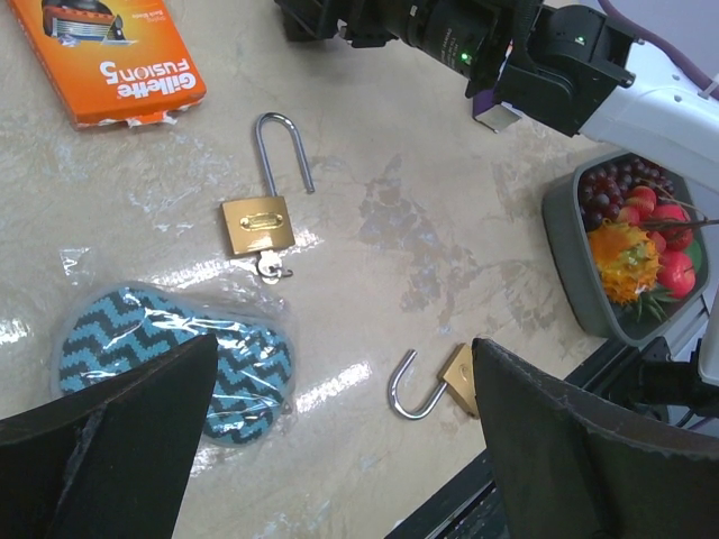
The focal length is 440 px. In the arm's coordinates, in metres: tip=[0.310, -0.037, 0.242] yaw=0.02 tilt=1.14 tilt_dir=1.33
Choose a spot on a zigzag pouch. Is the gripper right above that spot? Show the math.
Zigzag pouch: at (130, 322)
Going straight down, the gripper lands at: (207, 361)
Gap right in the picture ~ -0.059 m
Gap up in the picture ~ 0.020 m
Picture right, in the arm's axes = (cos(yaw), sin(yaw)) = (cos(0.02), sin(0.02)) = (1.000, 0.020)
Picture up, in the arm's axes = (-sin(yaw), cos(yaw)) = (-0.020, 1.000)
Move = gap right * picture right + gap up * picture up = -0.059 * (1.000, 0.020) + 0.020 * (-0.020, 1.000) = (-0.059, 0.019) m
Target = tip + move = (0.310, -0.037) + (-0.059, 0.019) = (0.251, -0.018) m
Length of the move = sqrt((-0.059)**2 + 0.019**2) = 0.062 m
Lined up (within 0.02 m)? 0.062 >= 0.02, so no
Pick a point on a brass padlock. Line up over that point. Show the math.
Brass padlock: at (258, 221)
Going straight down, the gripper lands at: (207, 361)
Gap right in the picture ~ 0.029 m
Gap up in the picture ~ 0.115 m
Picture right, in the arm's axes = (cos(yaw), sin(yaw)) = (cos(0.02), sin(0.02)) = (1.000, 0.020)
Picture up, in the arm's axes = (-sin(yaw), cos(yaw)) = (-0.020, 1.000)
Move = gap right * picture right + gap up * picture up = 0.029 * (1.000, 0.020) + 0.115 * (-0.020, 1.000) = (0.027, 0.116) m
Target = tip + move = (0.310, -0.037) + (0.027, 0.116) = (0.337, 0.079) m
Length of the move = sqrt(0.027**2 + 0.116**2) = 0.119 m
Already lined up (within 0.02 m)? 0.119 >= 0.02, so no
